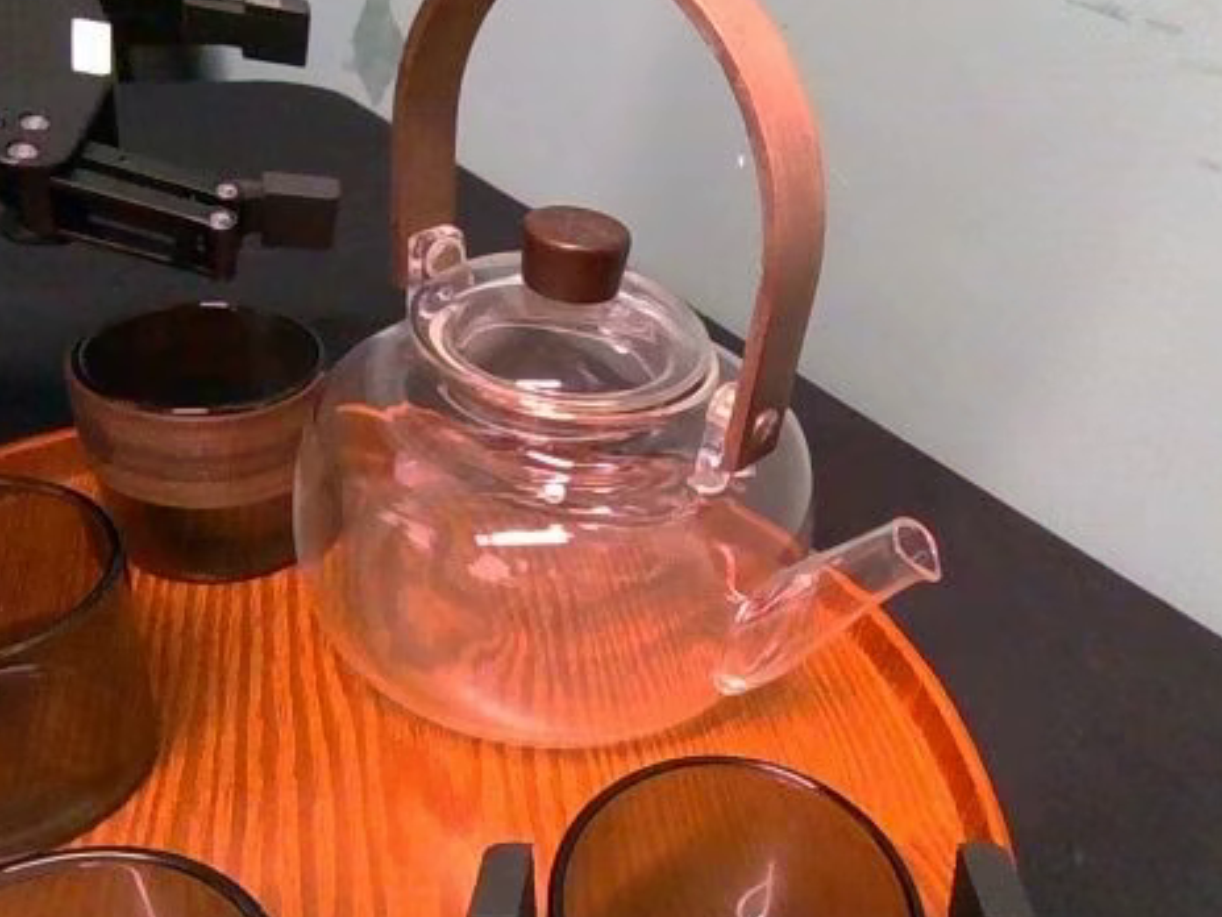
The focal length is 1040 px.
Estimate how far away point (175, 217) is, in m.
0.24
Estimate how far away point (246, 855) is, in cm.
23.5
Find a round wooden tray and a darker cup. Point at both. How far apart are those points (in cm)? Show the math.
Round wooden tray: at (354, 812), depth ≈ 24.9 cm
Darker cup: at (167, 454), depth ≈ 27.2 cm
Difference in the image plane ≈ 10.6 cm
Depth difference = 27.2 − 24.9 = 2.3 cm
Straight-line distance = √(difference in the image plane² + depth difference²) = √(10.6² + 2.3²) = 10.8 cm
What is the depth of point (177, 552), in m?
0.29
